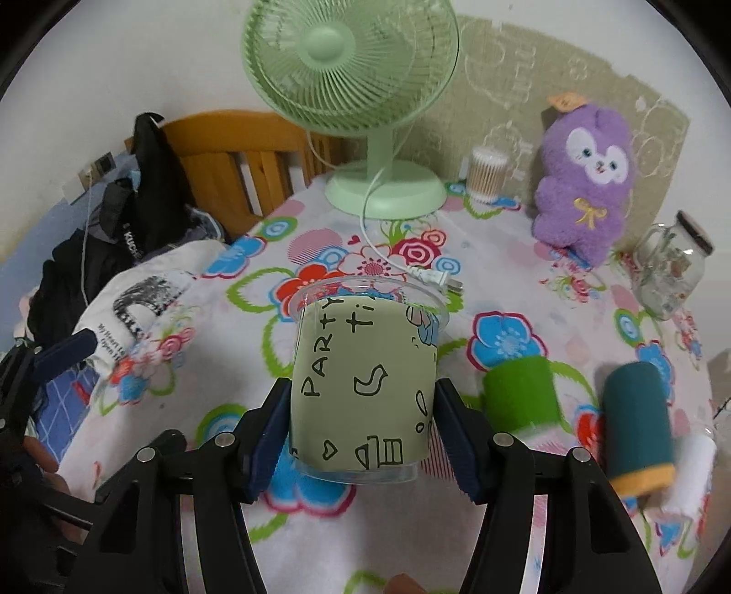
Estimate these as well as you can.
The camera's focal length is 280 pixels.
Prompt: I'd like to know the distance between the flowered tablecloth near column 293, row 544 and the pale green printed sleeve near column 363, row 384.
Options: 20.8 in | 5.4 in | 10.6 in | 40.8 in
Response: 5.4 in

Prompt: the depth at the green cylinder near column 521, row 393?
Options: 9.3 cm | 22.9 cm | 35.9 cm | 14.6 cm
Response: 14.6 cm

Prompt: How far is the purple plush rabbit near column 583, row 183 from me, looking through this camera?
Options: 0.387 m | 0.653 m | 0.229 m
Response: 0.229 m

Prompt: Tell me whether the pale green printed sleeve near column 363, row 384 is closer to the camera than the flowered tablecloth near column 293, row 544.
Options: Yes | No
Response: Yes

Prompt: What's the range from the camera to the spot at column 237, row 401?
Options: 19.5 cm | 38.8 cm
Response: 19.5 cm

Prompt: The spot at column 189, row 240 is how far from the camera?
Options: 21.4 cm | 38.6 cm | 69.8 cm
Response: 69.8 cm

